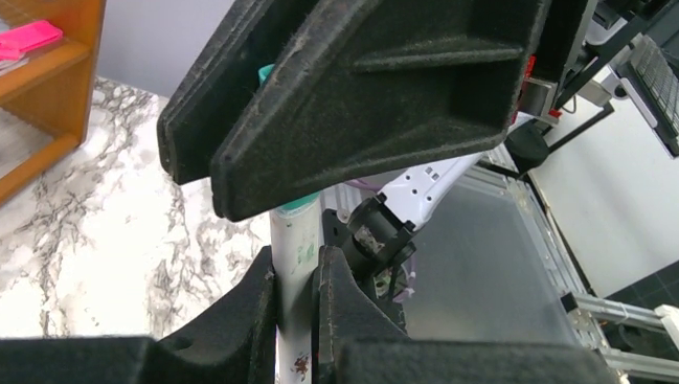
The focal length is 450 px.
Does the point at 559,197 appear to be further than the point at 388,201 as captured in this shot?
Yes

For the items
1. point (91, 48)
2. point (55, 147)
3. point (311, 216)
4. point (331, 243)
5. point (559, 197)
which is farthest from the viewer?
point (559, 197)

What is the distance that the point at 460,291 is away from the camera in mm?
744

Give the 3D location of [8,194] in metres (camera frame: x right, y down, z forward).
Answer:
(-0.352, 0.002, 0.466)

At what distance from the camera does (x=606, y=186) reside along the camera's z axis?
94.03 inches

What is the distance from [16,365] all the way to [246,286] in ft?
0.240

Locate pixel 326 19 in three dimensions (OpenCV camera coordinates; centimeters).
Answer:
(-0.2, -3.1, 8.2)

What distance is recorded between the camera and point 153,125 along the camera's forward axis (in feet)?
2.154

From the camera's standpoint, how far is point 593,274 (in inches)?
91.64

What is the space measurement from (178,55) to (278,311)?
0.703 meters

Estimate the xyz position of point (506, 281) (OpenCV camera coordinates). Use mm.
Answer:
(300, 162, 820)

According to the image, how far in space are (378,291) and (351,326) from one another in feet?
1.881

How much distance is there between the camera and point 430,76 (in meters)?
0.108

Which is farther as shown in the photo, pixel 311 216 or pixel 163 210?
pixel 163 210

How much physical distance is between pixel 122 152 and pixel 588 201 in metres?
2.465

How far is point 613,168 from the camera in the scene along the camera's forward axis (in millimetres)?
2381

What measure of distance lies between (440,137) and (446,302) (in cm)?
63.9

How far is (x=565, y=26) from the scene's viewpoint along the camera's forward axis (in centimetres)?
12.1

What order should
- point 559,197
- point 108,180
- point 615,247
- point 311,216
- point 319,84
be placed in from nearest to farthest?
point 319,84
point 311,216
point 108,180
point 615,247
point 559,197

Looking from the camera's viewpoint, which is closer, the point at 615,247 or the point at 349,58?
the point at 349,58

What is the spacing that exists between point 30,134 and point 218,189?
0.595 metres

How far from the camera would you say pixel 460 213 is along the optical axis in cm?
89.1

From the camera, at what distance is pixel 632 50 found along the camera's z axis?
658 mm
